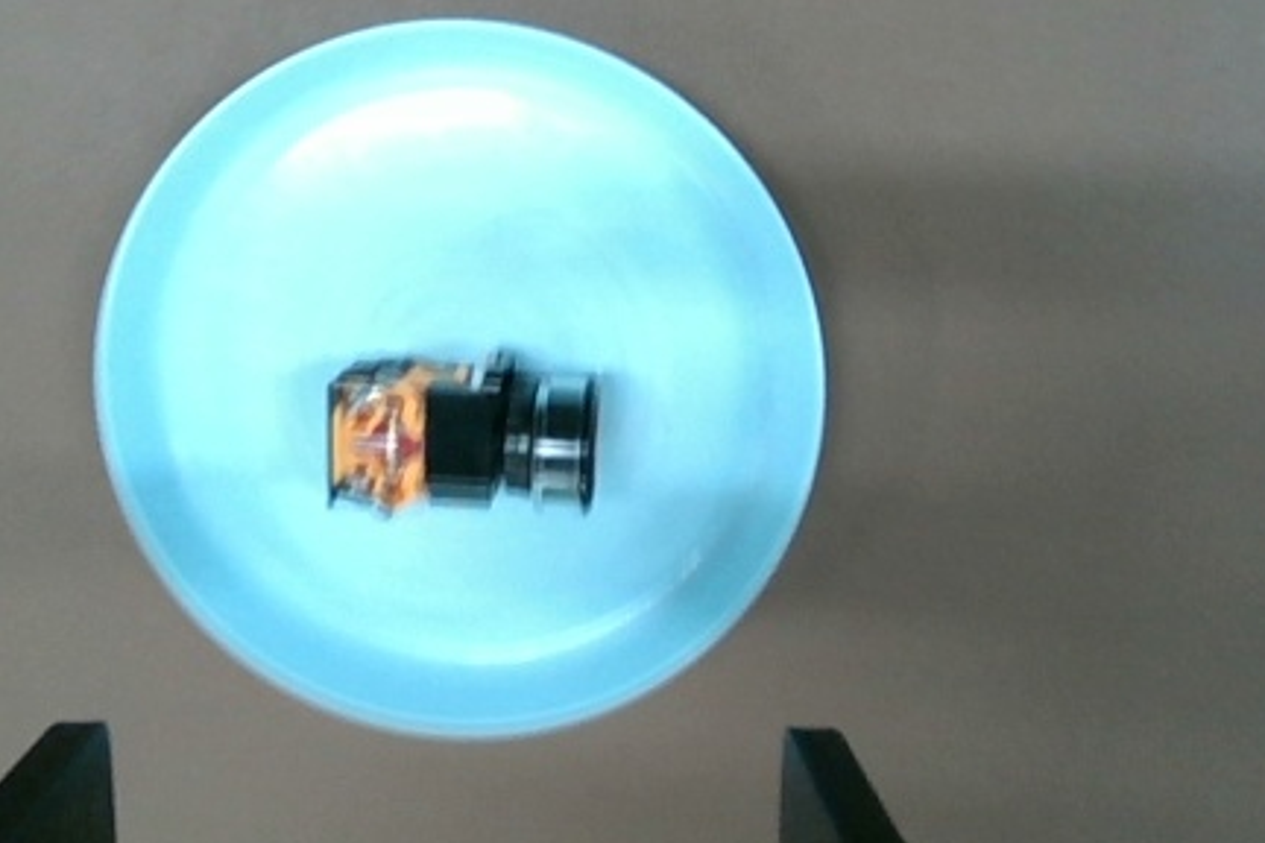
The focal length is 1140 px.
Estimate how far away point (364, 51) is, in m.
0.28
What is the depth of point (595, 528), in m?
0.30
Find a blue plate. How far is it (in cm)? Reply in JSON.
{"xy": [434, 188], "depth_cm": 28.8}
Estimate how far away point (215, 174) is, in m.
0.29
